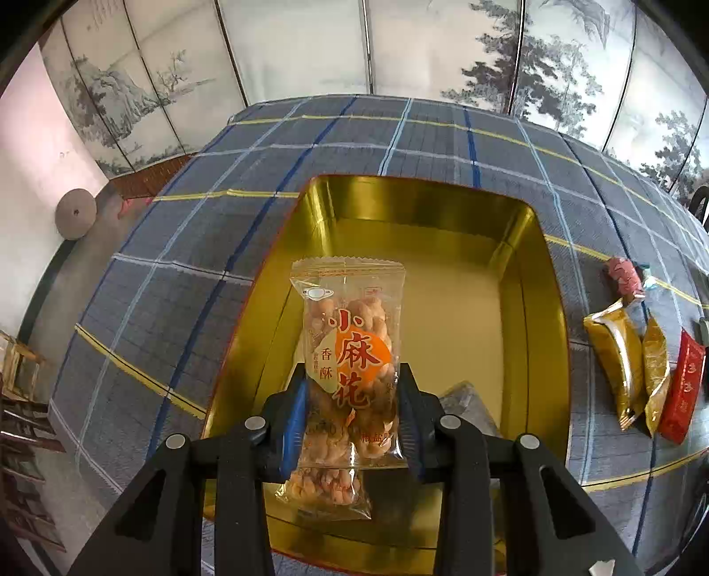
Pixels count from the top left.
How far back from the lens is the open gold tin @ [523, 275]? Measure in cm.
18.1 cm

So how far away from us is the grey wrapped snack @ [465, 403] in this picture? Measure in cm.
12.3 cm

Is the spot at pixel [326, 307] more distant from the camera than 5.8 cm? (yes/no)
yes

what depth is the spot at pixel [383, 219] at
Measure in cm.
22.0 cm

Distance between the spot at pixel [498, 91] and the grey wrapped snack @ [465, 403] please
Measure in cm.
98.5 cm

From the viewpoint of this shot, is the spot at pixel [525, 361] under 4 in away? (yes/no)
no

